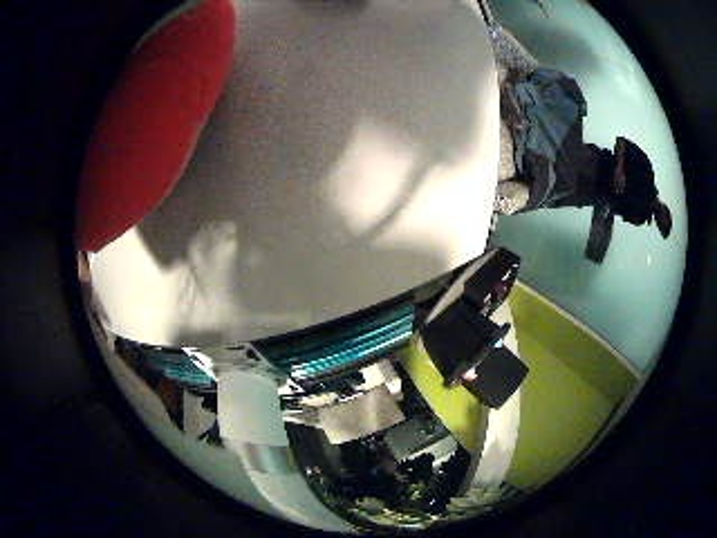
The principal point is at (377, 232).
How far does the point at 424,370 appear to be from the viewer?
4.429 feet

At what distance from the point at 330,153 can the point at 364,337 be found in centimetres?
25.3

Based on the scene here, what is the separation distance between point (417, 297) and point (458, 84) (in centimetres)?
149.8

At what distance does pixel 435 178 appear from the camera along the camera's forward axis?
12.6 centimetres

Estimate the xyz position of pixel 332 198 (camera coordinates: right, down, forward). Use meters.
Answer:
(-0.028, -0.018, 0.098)

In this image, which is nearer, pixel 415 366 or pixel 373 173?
pixel 373 173

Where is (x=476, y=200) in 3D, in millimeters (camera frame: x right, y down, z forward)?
(101, -30, 160)

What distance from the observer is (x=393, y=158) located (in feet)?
0.34

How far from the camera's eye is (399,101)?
0.09 m

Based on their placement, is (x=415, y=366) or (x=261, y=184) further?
(x=415, y=366)

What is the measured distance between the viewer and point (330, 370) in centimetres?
23.3

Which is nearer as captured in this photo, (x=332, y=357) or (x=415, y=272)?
(x=415, y=272)

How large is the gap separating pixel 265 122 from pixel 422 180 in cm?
10.8

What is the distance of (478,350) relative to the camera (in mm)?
526

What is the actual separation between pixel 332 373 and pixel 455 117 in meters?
0.41

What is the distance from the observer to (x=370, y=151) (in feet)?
0.32

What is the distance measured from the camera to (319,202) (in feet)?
0.31

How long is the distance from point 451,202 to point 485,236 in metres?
0.09

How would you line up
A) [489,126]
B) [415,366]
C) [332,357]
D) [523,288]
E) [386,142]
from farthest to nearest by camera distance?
[415,366] > [523,288] > [332,357] > [489,126] > [386,142]

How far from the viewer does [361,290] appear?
0.13m

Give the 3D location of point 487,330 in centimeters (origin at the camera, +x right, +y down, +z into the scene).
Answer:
(47.3, 44.6, 58.3)

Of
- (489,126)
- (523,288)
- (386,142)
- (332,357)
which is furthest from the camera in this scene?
(523,288)

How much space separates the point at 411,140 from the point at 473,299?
0.89 meters
